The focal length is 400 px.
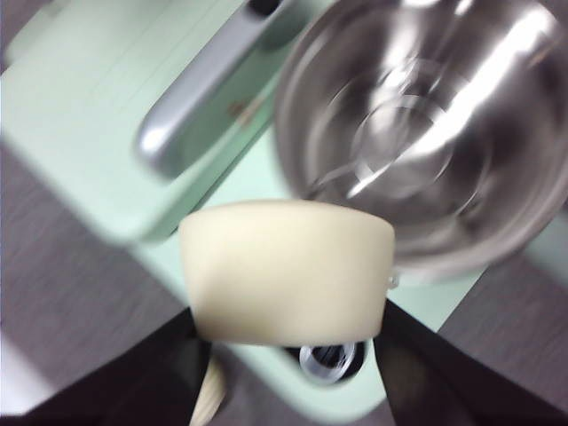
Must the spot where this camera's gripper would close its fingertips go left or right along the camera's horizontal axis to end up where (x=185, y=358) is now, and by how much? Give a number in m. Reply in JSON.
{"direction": "left", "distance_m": 0.026}

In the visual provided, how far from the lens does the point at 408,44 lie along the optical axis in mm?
236

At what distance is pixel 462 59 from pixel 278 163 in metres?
0.124

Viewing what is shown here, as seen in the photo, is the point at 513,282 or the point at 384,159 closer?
the point at 384,159

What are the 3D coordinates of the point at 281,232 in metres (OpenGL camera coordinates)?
(-0.002, -0.005, -0.090)

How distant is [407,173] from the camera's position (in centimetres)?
25.0

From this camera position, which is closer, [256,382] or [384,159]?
[384,159]

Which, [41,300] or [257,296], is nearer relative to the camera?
[257,296]

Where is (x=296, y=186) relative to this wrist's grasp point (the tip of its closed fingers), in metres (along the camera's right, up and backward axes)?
(0.002, 0.043, -0.086)

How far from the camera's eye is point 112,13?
0.933ft

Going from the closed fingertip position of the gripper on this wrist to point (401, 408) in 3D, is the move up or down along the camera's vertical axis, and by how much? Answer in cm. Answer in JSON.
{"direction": "down", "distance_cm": 1.8}

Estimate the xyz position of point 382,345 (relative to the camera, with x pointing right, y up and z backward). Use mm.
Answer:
(24, -36, -107)

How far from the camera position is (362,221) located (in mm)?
95

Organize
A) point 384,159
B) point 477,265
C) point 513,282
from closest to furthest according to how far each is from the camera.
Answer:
point 477,265 → point 384,159 → point 513,282

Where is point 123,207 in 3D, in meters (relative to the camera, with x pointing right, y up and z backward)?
(-0.111, 0.003, -0.266)

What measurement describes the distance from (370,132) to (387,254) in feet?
0.552

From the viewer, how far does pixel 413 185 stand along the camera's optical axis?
0.247 m

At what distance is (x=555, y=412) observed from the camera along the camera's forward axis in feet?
0.217

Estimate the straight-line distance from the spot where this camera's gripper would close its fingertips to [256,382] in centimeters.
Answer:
23.6

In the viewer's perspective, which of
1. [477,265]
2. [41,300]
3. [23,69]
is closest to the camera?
[477,265]

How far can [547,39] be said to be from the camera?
0.197 m

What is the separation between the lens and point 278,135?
0.684 feet

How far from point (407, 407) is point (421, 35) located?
207mm

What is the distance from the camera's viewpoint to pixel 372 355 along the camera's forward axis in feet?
0.896

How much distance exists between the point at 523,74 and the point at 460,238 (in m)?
0.092

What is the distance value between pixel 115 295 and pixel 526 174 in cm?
32.0

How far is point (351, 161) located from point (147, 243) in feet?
0.504
